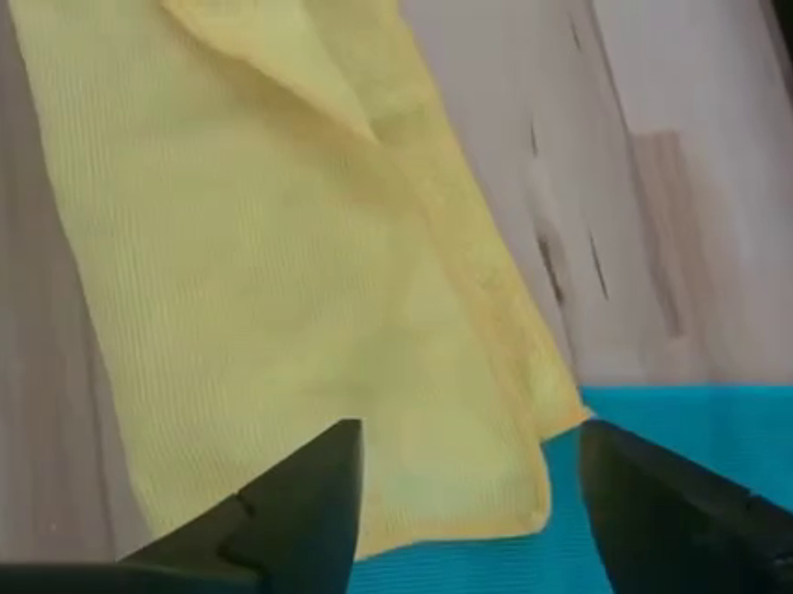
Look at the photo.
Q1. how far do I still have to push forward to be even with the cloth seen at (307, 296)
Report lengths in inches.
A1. 4.9in from the fingertips.

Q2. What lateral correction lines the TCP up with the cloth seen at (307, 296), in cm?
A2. From here, 5.1cm left.

